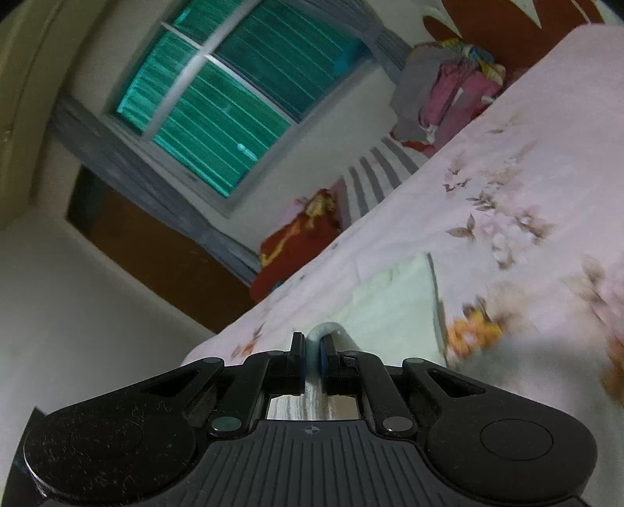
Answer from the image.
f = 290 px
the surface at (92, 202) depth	2.09 metres
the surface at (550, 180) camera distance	0.28 metres
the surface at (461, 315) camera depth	0.31 metres
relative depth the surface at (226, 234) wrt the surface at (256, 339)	1.63 metres
